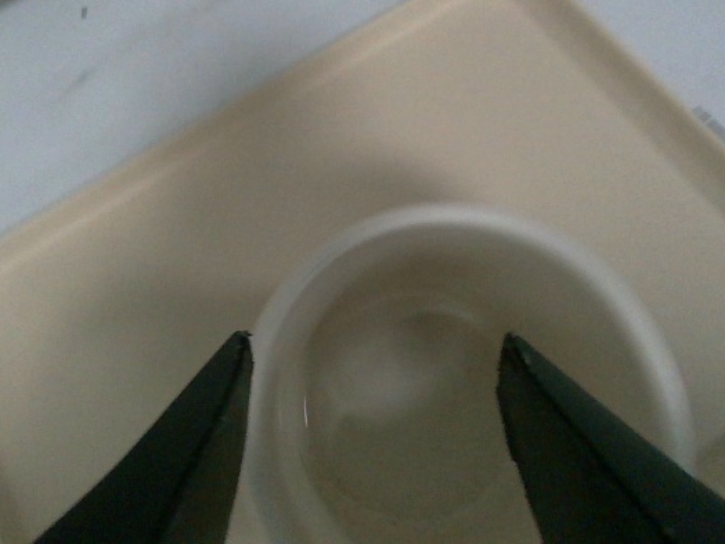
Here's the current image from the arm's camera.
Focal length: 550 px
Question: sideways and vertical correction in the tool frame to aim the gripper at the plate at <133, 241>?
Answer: 83 mm to the left; 52 mm down.

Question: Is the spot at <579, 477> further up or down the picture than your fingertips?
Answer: Down.

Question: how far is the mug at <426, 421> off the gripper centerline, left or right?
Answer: 30 mm to the right.

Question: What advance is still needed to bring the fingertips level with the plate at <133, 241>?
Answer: Approx. 115 mm.

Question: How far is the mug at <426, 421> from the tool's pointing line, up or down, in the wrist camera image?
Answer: 84 mm down.

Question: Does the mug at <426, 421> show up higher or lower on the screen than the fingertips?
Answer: Lower.

